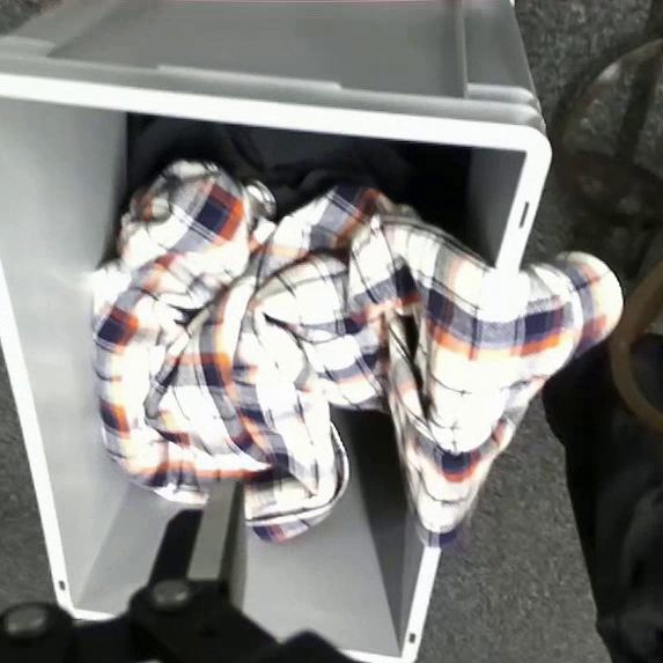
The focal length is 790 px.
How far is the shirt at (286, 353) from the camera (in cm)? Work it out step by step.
Physical size ≈ 43.0 cm
Edges: (95, 295), (516, 424)
Size in the image = √((516 − 95)² + (424 − 295)²) = 440 px
Distance from the camera = focal length × physical size / size in the image = 790 × 43.0 / 440 = 77.2 cm
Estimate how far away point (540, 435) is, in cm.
157.6
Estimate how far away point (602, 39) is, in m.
1.11
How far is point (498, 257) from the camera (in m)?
0.54
